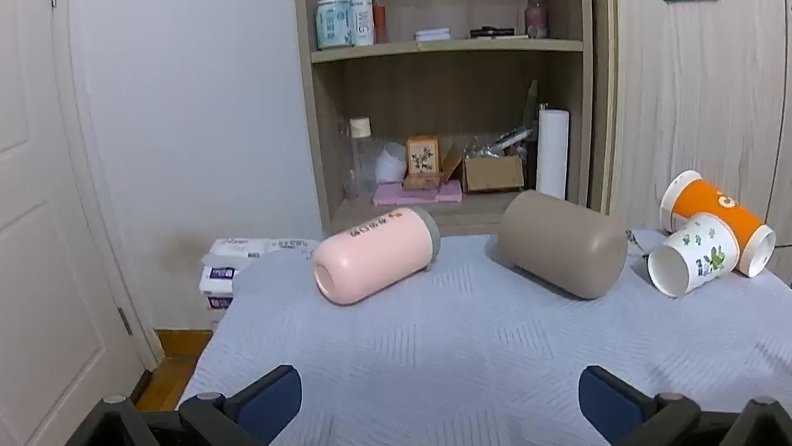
1. Quick check: width of the pink cup at column 375, row 262?
Approximately 6.0 cm
2. check: width of the taupe cup at column 564, row 244 < 12 cm? Reply YES or NO.
YES
3. depth check: the orange paper cup at column 732, row 213 vs the pale blue cloth, which is farther
The orange paper cup
4. How long does the pink cup at column 375, row 262 measure from end to end?
Approximately 12.2 cm
